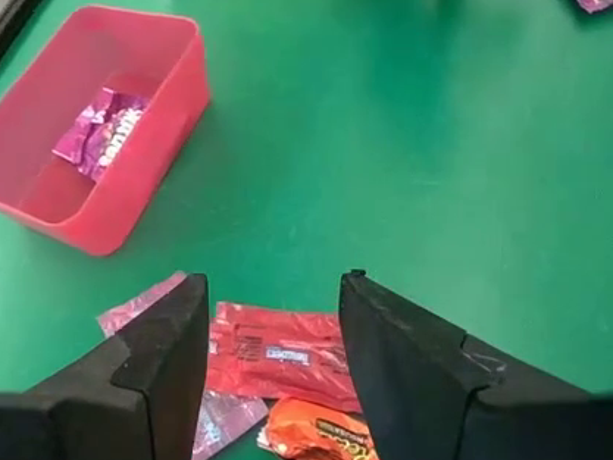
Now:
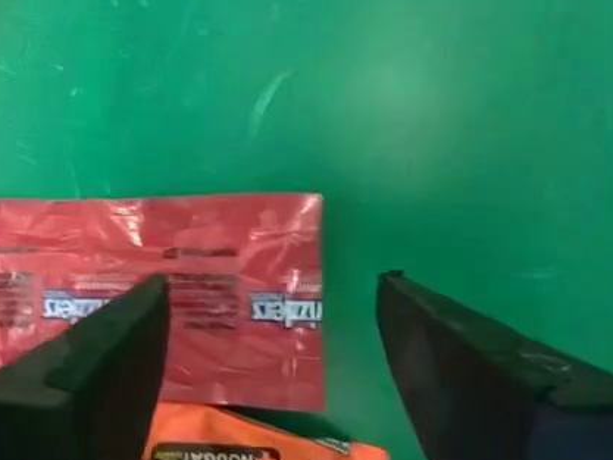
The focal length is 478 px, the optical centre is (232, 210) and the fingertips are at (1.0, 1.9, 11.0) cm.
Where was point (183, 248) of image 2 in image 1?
[333, 337]
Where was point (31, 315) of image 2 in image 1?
[259, 356]
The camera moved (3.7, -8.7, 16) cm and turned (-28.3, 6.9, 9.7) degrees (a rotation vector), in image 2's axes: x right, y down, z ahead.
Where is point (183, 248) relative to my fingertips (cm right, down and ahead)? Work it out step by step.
Same point in image 1: (333, 337)
Lens distortion: small
Corrected for the turn = (333, 337) rotated by (28.3, -6.9, -9.7) degrees = (273, 83)
Shift in y = 83 − 248 = -165 px
Pixels from centre = 83 − 210 = -127 px
Depth = (focal length × move down − pixels from centre × move ahead) / shift = (478 × (-8.7) − (-127) × 16) / (-165) = (-4158.6 − (-2032)) / (-165) = -2126.6 / (-165) = 12.9 cm
Right of the camera = (x − centre x) × depth / focal length = (183 − 232) × 12.9 / 478 = -1.3 cm
Down from the camera = (y − centre y) × depth / focal length = (248 − 210) × 12.9 / 478 = 1.0 cm
From the fingertips = (right, down, depth) − fingertips = (-1.3, 1.0, 12.9) − (1.0, 1.9, 11.0) = (-2.3, -0.9, 1.9) cm
Is that point where the fingertips would close? no
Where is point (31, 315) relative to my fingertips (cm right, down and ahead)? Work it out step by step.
Same point in image 1: (259, 356)
Lens distortion: small
Corrected for the turn = (259, 356) rotated by (28.3, -6.9, -9.7) degrees = (204, 114)
Shift in y = 114 − 315 = -201 px
Pixels from centre = 114 − 210 = -96 px
Depth = (focal length × move down − pixels from centre × move ahead) / shift = (478 × (-8.7) − (-96) × 16) / (-201) = (-4158.6 − (-1536)) / (-201) = -2622.6 / (-201) = 13.0 cm
Right of the camera = (x − centre x) × depth / focal length = (31 − 232) × 13.0 / 478 = -5.5 cm
Down from the camera = (y − centre y) × depth / focal length = (315 − 210) × 13.0 / 478 = 2.9 cm
From the fingertips = (right, down, depth) − fingertips = (-5.5, 2.9, 13.0) − (1.0, 1.9, 11.0) = (-6.5, 1.0, 2.0) cm
Is that point where the fingertips would close? no
